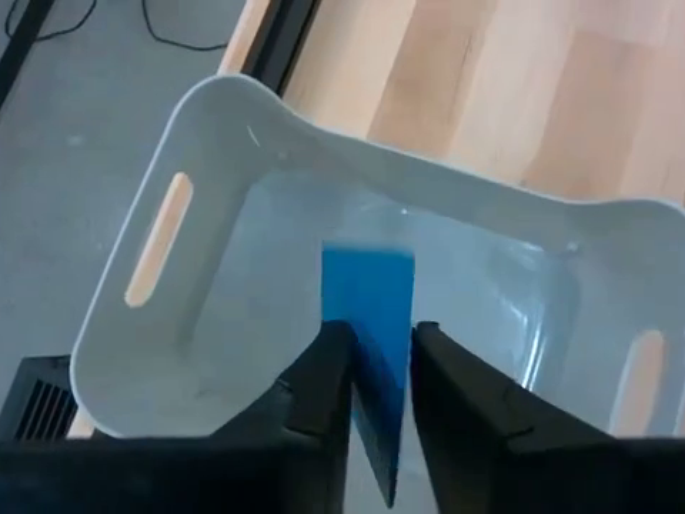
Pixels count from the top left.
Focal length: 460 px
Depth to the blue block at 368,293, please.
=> 0.098 m from the camera.
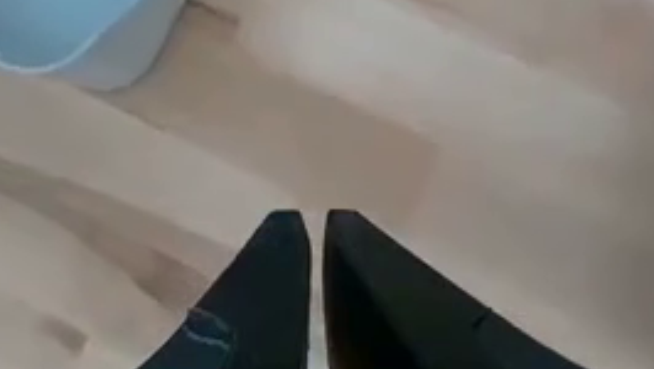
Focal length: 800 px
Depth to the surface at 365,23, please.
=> 0.327 m from the camera.
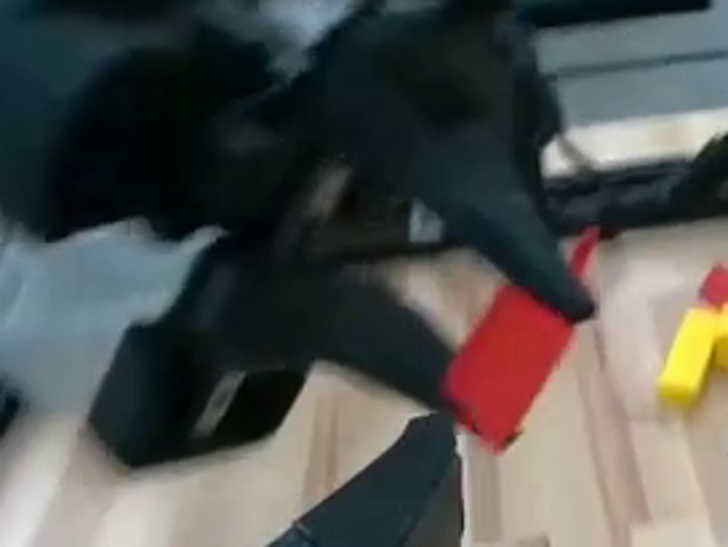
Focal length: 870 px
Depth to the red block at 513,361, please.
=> 0.195 m from the camera.
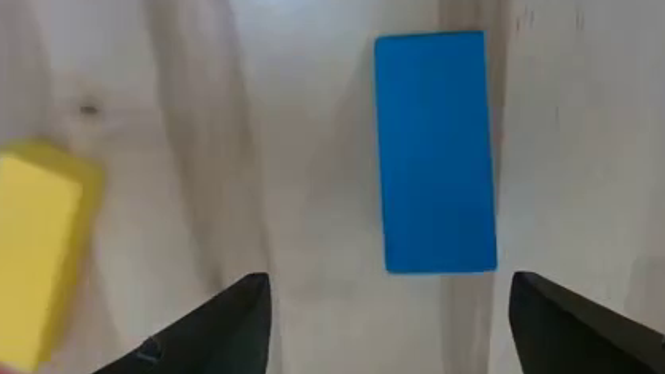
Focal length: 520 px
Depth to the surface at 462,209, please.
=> 0.125 m from the camera.
